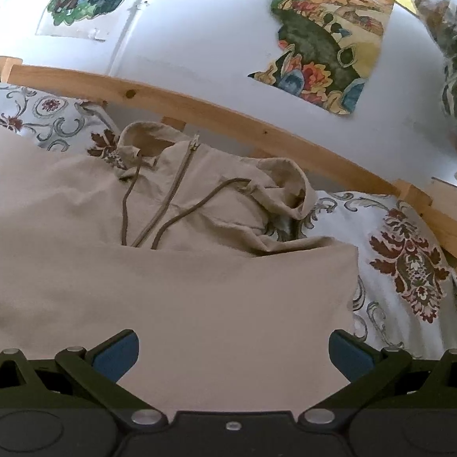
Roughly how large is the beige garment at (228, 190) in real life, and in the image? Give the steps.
True size: about 25.1 cm
Opposite edges: (130, 184), (315, 196)
Size in pixels = sqrt((315 - 130)^2 + (196 - 184)^2) = 185 px
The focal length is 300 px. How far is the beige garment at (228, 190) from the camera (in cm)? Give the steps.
Distance = focal length * true size / size in pixels = 300 * 25.1 / 185 = 40.7 cm
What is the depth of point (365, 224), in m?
0.411
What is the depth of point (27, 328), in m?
0.189
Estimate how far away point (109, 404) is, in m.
0.058
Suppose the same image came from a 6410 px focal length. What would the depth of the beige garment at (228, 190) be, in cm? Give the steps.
Distance = focal length * true size / size in pixels = 6410 * 25.1 / 185 = 869.7 cm
